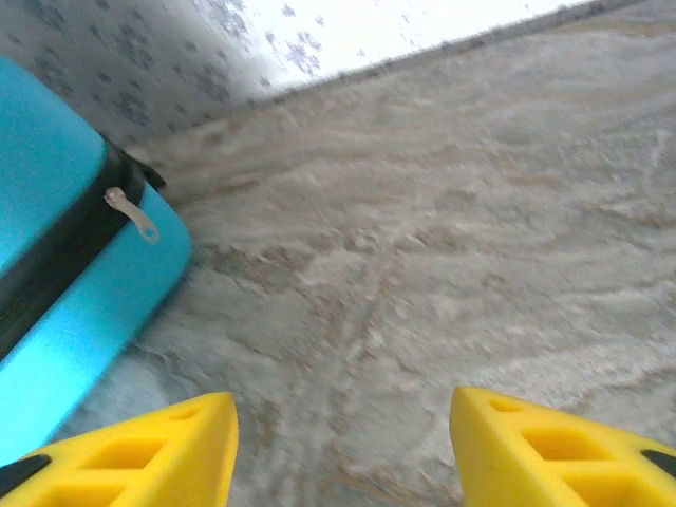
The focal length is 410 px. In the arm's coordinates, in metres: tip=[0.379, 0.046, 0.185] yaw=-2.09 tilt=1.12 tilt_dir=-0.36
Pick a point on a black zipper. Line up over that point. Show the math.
Black zipper: at (82, 231)
Where the gripper would land: (443, 498)
Gap right in the image ≈ -0.191 m
Gap up in the image ≈ 0.147 m
Image right, in the arm's axes = (cos(yaw), sin(yaw)) = (cos(-2.09), sin(-2.09)) = (-0.496, -0.868)
Image up, in the arm's axes = (-sin(yaw), cos(yaw)) = (0.868, -0.496)
Move = gap right · image right + gap up · image up = -0.191 · (-0.496, -0.868) + 0.147 · (0.868, -0.496) = (0.222, 0.093) m
Target = tip + move = (0.379, 0.046) + (0.222, 0.093) = (0.601, 0.139) m
Distance to move = √(0.222² + 0.093²) = 0.241 m
Lined up before the move (within 0.02 m)? 0.241 ≥ 0.02, so no
